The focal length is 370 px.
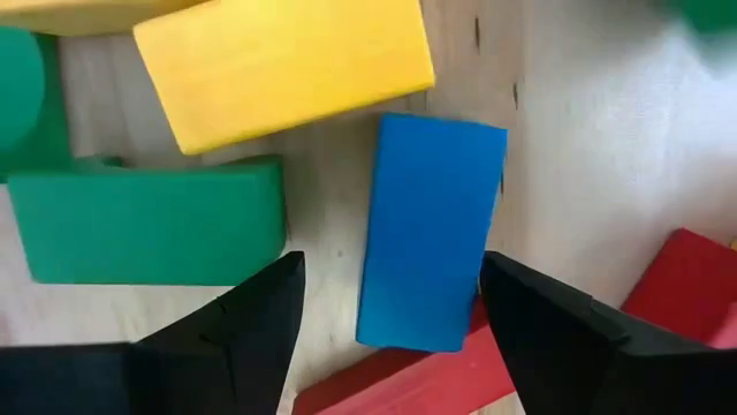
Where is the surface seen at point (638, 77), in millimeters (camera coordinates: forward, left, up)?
(107, -79, 38)

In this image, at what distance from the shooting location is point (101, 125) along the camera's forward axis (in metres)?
0.114

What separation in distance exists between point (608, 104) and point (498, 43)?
3.8 centimetres

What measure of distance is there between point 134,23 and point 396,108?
74 mm

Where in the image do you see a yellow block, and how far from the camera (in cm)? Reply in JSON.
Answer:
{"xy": [282, 62], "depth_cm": 8.2}

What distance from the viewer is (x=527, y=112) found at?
111mm

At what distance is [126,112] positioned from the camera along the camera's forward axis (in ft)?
0.370

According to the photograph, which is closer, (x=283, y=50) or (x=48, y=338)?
(x=283, y=50)

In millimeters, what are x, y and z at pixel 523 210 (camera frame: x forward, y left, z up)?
(121, -51, -1)

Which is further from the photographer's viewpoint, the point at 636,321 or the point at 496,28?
the point at 496,28

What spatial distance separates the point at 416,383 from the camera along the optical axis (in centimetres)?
11.9

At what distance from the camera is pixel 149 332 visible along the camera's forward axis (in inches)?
5.35

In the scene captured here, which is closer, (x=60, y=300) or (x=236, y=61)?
(x=236, y=61)

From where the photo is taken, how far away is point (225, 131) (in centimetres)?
8.6

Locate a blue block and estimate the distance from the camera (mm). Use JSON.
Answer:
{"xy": [428, 232], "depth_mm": 92}

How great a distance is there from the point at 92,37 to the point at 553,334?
14.1 cm

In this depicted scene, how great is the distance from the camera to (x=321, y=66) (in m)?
0.082

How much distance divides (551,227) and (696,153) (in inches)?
1.86

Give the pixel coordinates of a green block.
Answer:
(144,219)

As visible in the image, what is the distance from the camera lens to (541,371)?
77mm
